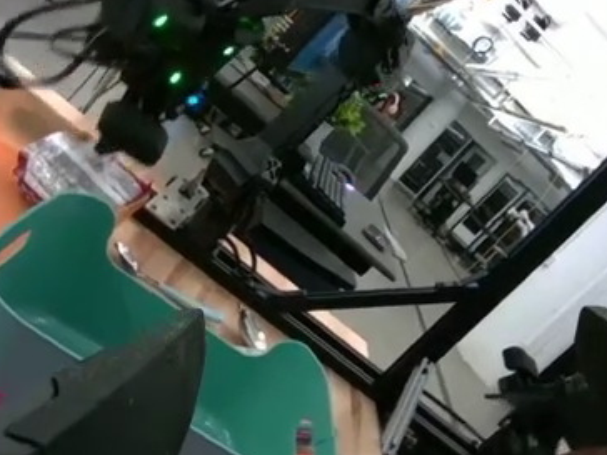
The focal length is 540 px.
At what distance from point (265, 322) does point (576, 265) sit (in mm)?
4090

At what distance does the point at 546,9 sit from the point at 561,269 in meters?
2.297

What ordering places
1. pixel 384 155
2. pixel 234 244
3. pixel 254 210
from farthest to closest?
pixel 384 155
pixel 234 244
pixel 254 210

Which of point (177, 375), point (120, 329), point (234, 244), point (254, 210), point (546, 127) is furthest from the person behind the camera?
point (546, 127)

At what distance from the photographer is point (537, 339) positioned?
14.190 feet

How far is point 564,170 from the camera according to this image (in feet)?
15.719

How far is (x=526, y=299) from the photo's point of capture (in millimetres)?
4347

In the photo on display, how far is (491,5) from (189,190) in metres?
4.713

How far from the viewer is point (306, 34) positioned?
1.264 m

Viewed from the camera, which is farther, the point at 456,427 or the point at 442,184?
the point at 442,184

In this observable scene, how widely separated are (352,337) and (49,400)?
0.886 meters

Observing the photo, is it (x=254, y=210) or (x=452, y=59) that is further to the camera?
(x=452, y=59)

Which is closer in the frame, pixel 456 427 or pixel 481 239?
pixel 456 427

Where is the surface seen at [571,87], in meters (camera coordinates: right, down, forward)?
(2.410, -1.261, 4.693)

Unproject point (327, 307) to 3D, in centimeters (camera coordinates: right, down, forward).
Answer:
(3.7, 11.6, 78.4)

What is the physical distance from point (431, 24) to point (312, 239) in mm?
4260

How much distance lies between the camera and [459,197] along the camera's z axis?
5001 mm

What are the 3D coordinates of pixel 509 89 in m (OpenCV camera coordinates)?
(1.895, -1.270, 4.841)

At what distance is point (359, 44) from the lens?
68.7 cm

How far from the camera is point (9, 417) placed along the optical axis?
0.066 metres

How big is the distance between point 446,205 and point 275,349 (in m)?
4.743

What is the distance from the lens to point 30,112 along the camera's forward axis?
26.45 inches

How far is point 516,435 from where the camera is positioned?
84.9cm
